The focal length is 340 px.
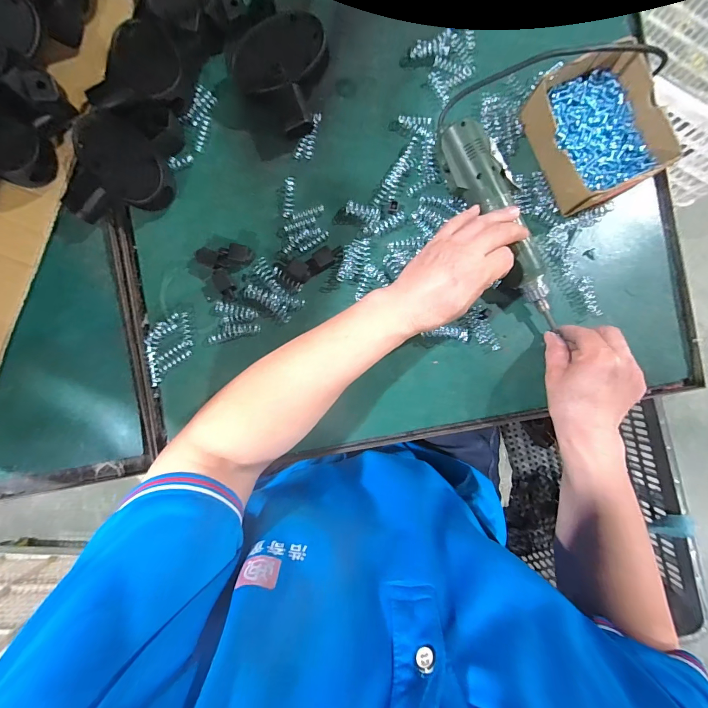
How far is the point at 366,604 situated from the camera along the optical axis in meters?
0.213

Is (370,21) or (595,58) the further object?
(370,21)

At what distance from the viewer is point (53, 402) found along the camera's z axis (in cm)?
39.0

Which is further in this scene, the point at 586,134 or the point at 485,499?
the point at 485,499

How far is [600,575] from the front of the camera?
320 millimetres

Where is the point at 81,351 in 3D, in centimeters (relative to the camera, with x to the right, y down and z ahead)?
(-30.7, -0.3, 38.5)

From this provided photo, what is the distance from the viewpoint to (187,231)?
1.292ft

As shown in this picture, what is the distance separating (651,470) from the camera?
81.4 centimetres

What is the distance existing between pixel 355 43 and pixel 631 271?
1.372 feet

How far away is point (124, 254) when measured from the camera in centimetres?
38.8

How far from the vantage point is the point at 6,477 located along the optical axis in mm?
383

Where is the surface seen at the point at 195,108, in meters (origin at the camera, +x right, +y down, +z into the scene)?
(-0.181, -0.280, 0.389)

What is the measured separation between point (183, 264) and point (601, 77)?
51.2cm

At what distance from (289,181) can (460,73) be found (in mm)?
237

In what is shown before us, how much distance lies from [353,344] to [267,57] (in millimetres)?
321

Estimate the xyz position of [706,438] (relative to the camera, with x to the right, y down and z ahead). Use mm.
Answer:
(1258, 302, 1217)

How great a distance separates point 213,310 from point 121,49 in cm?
29.2

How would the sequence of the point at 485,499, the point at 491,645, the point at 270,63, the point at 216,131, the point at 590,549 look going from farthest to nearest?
1. the point at 485,499
2. the point at 216,131
3. the point at 270,63
4. the point at 590,549
5. the point at 491,645

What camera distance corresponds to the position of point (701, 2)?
0.880 meters

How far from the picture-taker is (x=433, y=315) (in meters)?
0.323

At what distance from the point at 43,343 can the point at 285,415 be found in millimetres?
313

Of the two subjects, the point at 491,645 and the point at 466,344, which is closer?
the point at 491,645

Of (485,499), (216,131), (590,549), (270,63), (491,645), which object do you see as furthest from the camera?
(485,499)
